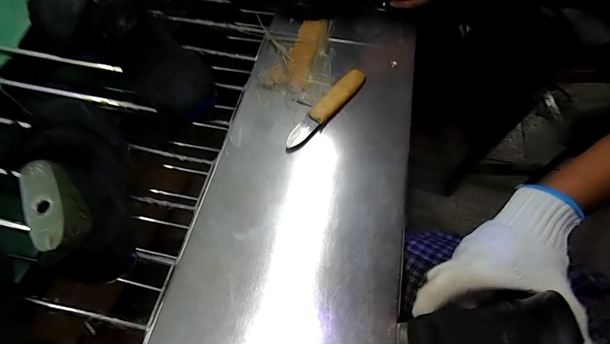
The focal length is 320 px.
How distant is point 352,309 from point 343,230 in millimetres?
81

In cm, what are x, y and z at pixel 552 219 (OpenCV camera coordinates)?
(24.4, 4.6, 31.6)

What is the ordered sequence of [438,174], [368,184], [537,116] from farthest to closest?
1. [537,116]
2. [438,174]
3. [368,184]

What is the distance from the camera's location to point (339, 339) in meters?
0.31

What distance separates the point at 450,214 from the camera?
1.14 meters

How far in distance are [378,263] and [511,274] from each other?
124mm

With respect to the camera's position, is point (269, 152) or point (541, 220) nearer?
point (541, 220)

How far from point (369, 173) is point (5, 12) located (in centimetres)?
74.2

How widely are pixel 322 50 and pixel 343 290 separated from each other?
0.35 metres

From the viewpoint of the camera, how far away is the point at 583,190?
326 millimetres

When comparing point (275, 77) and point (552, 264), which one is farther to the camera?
point (275, 77)

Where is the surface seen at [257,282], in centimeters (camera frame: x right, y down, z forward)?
(-5.0, 11.5, 33.5)

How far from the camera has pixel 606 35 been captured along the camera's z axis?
570 millimetres

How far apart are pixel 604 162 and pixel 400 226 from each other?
0.697ft

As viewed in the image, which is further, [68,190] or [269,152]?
[269,152]

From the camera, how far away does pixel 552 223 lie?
1.034 feet

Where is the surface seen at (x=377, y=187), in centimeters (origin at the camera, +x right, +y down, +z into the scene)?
(8.7, 1.8, 38.7)

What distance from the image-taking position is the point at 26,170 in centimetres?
30.5

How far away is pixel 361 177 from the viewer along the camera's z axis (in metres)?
0.39

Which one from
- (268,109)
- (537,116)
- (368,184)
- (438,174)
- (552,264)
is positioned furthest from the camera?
(537,116)

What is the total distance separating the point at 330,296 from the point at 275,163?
0.556 ft

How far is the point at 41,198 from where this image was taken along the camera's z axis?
0.30 meters

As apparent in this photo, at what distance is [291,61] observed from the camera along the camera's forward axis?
48.3 cm
